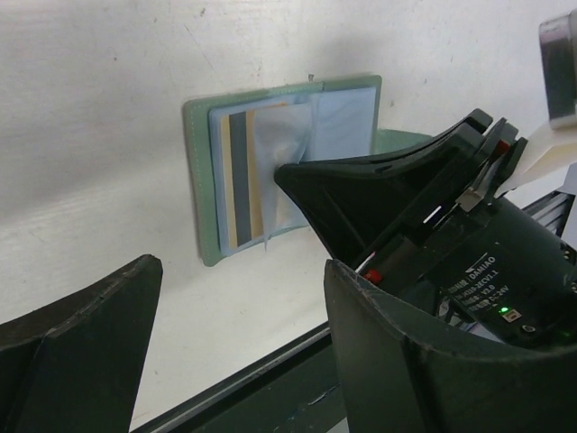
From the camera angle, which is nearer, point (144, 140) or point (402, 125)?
point (144, 140)

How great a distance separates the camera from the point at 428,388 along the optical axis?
6.2 cm

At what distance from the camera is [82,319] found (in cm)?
8.2

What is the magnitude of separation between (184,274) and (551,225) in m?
0.711

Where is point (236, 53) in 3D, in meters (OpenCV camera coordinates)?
(-0.030, -0.092, 0.219)

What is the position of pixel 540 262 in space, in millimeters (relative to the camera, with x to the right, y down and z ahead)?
(113, 21, 185)

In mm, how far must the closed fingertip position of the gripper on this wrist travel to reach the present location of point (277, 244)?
146

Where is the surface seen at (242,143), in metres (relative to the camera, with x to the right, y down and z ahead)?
(-0.029, -0.045, 0.242)

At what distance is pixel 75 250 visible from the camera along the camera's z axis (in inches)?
7.72

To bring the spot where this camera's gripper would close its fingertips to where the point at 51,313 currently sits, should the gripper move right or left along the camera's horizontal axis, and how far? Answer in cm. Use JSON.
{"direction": "left", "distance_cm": 3.6}

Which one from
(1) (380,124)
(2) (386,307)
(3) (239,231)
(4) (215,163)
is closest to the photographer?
(2) (386,307)

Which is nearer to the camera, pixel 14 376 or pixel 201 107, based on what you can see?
pixel 14 376

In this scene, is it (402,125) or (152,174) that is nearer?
(152,174)

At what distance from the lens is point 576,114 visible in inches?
6.07

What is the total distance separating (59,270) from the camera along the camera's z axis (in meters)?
0.194

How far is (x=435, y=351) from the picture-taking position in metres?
0.065

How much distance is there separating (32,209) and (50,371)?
138 millimetres

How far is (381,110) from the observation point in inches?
12.54

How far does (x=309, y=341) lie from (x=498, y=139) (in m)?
0.250

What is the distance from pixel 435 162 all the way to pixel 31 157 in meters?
0.186

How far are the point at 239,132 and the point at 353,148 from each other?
10.4 cm

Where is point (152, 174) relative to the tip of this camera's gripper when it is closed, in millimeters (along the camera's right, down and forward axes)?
(-57, -42, 63)

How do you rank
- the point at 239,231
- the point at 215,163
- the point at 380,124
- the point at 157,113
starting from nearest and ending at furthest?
the point at 157,113 < the point at 215,163 < the point at 239,231 < the point at 380,124

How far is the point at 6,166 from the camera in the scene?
0.164 metres

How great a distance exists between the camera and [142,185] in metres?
0.209

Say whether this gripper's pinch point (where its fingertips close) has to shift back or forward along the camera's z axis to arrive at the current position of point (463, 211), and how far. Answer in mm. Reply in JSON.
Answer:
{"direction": "forward", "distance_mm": 23}

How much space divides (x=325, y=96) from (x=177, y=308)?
0.174m
